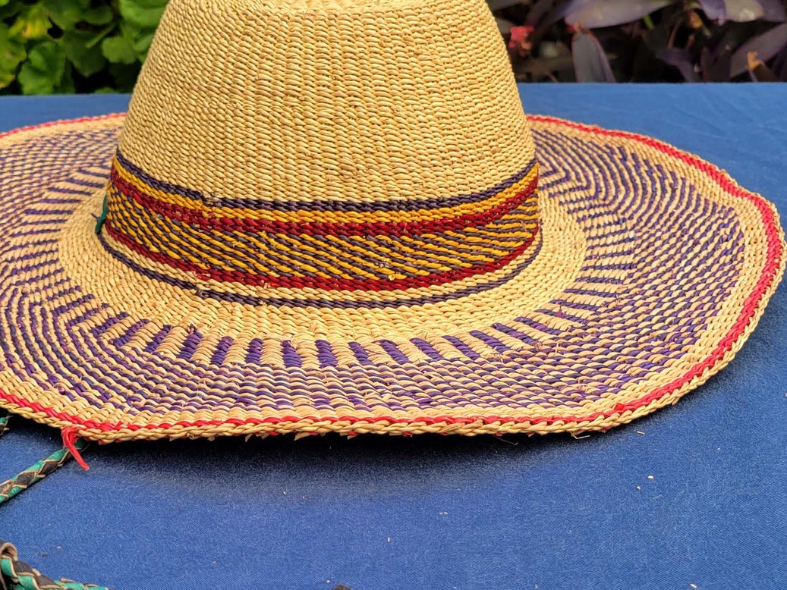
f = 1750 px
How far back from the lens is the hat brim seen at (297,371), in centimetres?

About 74.0cm

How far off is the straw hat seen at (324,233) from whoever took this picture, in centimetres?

About 76.3cm

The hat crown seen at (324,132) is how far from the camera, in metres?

About 0.751m

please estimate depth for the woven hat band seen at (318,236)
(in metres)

About 0.763m

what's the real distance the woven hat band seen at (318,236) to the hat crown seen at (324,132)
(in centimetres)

About 4.5cm

